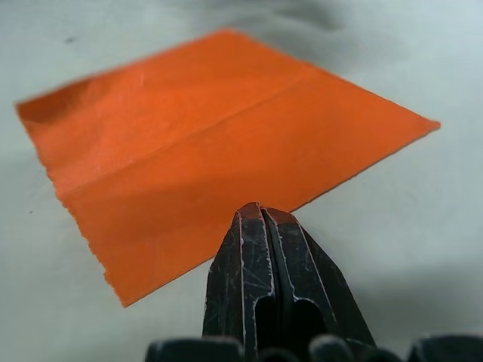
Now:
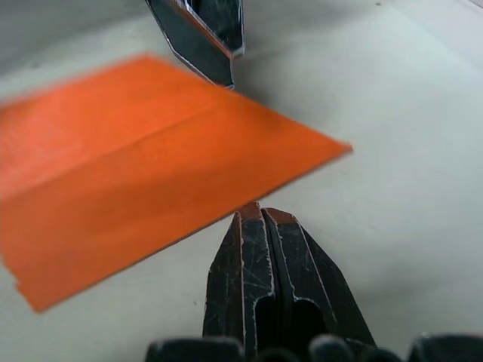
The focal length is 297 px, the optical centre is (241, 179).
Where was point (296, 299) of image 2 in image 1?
on the gripper
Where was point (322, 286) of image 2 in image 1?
on the gripper
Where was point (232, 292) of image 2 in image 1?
on the gripper
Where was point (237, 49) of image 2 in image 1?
moved
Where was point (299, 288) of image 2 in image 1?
on the gripper
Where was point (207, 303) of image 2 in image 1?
on the gripper
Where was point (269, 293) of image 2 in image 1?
on the gripper
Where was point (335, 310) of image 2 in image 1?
on the gripper
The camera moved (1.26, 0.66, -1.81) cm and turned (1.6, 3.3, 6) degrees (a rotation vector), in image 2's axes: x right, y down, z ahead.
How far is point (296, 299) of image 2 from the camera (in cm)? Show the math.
Same point in image 1: it moves with the camera, so can't triangulate
Depth ~ 5.9 cm
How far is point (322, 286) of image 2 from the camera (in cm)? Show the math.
Same point in image 1: it moves with the camera, so can't triangulate
Depth ~ 6.3 cm
